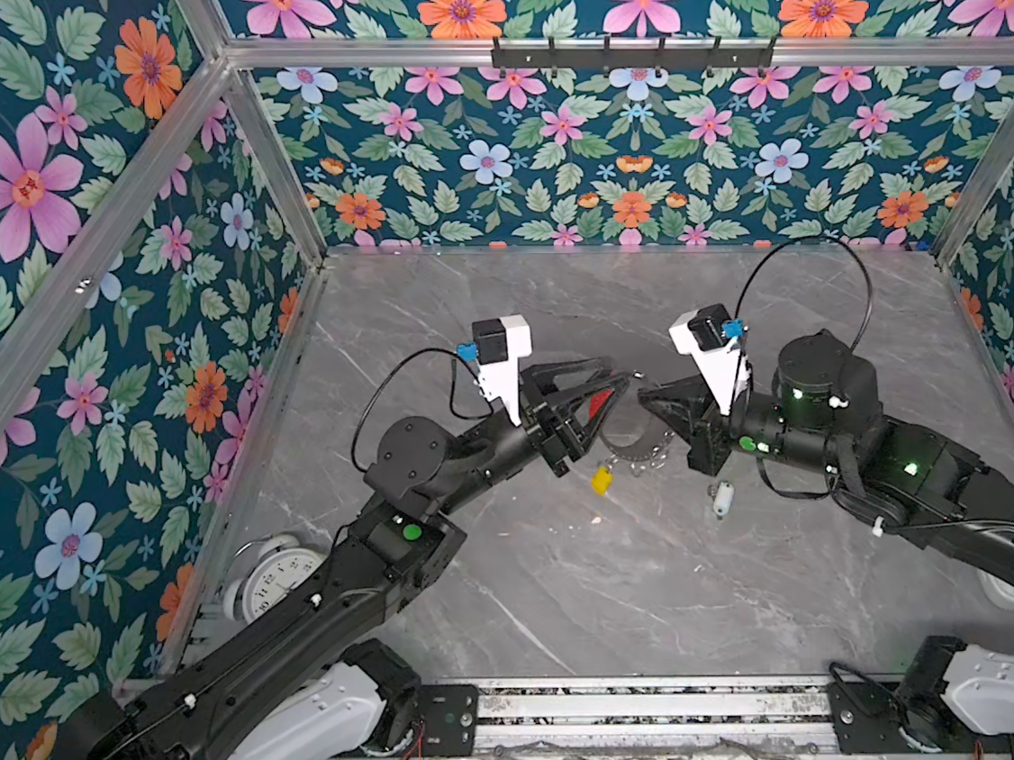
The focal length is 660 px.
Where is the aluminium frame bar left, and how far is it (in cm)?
(9, 384), 59.4 cm
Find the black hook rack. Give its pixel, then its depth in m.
(552, 58), 0.936 m
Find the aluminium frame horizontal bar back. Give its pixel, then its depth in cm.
(240, 56), 94.5 cm
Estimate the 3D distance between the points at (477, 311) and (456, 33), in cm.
44.4
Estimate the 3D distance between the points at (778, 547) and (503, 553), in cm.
36.9
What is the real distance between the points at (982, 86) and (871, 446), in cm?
75.9
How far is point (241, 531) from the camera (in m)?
0.92
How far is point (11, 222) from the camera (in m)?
0.64
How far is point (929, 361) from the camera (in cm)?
108.5
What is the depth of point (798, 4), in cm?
91.4
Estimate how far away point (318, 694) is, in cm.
59.7
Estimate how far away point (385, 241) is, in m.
1.26
